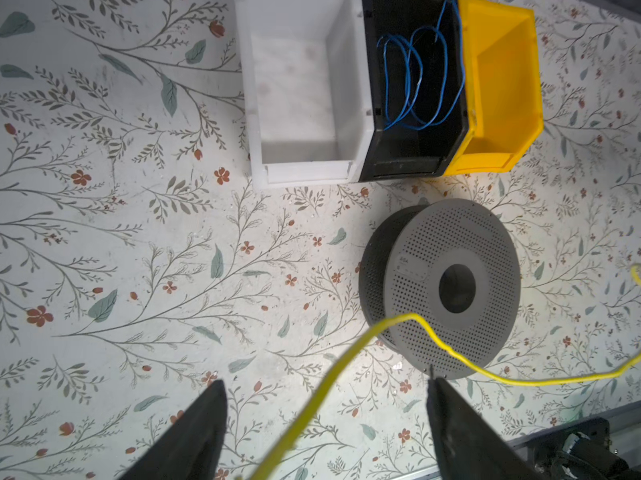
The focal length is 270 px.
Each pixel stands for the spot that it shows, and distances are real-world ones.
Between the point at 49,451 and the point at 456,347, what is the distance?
42.4 centimetres

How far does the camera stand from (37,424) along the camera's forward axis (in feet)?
0.846

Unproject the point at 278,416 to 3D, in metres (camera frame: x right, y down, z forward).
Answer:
(-0.049, 0.197, 0.321)

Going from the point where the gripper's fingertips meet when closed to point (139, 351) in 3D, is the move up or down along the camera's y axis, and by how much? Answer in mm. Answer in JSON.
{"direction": "down", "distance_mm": 56}

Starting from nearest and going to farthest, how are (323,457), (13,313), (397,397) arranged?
(13,313)
(323,457)
(397,397)

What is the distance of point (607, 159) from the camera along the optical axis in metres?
0.492

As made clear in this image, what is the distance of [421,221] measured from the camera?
0.297 meters

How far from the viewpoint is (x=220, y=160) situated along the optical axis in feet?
0.988

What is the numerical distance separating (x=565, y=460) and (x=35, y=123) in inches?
33.06

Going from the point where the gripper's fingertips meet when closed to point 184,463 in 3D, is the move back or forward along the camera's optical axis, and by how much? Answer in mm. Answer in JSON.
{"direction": "back", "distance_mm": 26}

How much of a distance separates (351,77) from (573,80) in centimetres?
46.9

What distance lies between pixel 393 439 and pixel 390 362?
10.0 cm

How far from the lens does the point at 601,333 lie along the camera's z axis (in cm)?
48.9

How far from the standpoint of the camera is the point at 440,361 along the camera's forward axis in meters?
0.306

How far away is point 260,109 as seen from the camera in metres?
0.310

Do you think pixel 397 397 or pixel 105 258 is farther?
pixel 397 397

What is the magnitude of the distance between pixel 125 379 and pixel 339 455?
0.264m

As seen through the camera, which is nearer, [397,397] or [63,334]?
[63,334]

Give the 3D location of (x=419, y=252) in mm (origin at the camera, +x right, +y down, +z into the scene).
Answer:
(111, 13, 298)

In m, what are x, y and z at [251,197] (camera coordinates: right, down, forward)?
(-0.078, -0.046, 0.311)

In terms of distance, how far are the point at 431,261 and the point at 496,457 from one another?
0.846 feet

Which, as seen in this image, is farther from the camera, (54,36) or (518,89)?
(518,89)

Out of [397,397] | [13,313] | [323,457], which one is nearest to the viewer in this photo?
[13,313]

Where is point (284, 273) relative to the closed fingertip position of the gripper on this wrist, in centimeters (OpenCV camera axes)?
(-4.4, -1.4, 22.9)

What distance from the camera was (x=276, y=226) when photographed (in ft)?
1.049

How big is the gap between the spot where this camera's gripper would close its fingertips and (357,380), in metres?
0.287

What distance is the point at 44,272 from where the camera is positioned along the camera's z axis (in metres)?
0.259
